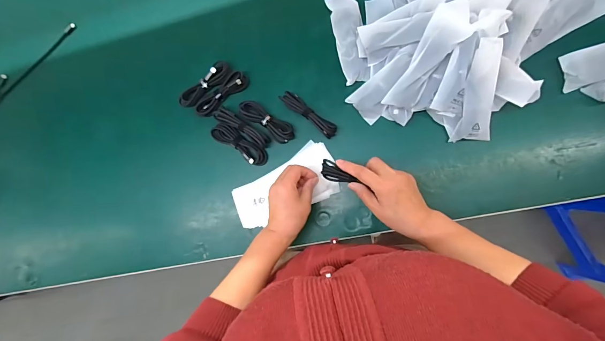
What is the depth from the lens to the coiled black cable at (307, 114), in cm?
54.0
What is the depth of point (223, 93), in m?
0.559
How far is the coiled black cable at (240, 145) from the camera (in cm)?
56.1
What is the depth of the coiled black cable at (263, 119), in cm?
55.2
